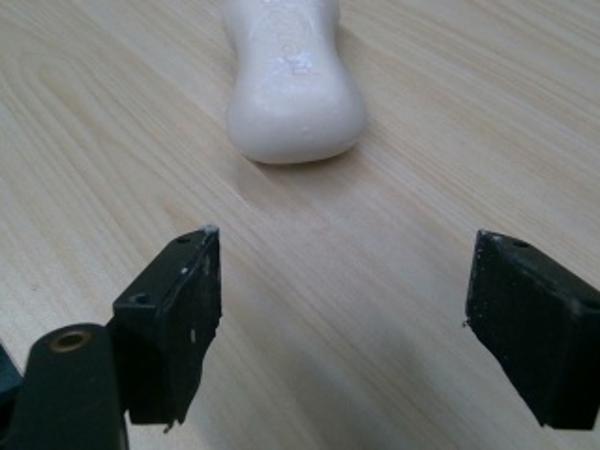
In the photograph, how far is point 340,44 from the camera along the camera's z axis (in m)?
0.190

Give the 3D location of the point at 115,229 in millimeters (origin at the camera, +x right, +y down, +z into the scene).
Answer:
(-67, 2, 148)

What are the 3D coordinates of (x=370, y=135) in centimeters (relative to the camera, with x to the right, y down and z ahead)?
(2.9, -3.6, 16.5)

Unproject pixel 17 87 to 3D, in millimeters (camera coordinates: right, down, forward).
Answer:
(-126, -62, 182)

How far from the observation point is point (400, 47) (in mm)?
188

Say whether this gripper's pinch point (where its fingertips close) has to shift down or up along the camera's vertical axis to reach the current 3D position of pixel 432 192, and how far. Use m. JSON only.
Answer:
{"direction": "up", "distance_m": 0.021}

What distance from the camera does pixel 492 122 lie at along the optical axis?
0.545ft

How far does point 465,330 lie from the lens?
12.9 centimetres

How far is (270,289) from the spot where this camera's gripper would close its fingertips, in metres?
0.034

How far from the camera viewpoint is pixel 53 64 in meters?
0.188

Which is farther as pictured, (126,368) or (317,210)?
(317,210)

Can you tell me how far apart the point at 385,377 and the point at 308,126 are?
84mm

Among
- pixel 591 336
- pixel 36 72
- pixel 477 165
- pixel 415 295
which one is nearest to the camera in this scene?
pixel 591 336

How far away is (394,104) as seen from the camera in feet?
0.565

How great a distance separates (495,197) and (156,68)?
155 mm

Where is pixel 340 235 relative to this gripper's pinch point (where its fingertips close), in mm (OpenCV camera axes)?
(4, -5, 33)

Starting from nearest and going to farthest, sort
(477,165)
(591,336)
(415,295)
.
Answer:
(591,336), (415,295), (477,165)

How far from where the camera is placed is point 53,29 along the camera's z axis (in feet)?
0.655

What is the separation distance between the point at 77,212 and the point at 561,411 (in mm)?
157

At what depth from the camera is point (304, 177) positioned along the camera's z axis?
0.514ft

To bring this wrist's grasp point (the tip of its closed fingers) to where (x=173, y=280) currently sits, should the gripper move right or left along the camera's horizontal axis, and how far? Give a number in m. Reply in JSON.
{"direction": "left", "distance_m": 0.033}

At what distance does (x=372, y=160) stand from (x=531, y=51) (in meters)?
0.098

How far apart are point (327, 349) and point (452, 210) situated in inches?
2.68

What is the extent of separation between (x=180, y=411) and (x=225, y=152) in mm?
110

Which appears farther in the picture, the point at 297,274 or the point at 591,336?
the point at 297,274

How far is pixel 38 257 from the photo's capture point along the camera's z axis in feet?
0.471

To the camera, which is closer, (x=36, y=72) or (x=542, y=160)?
(x=542, y=160)
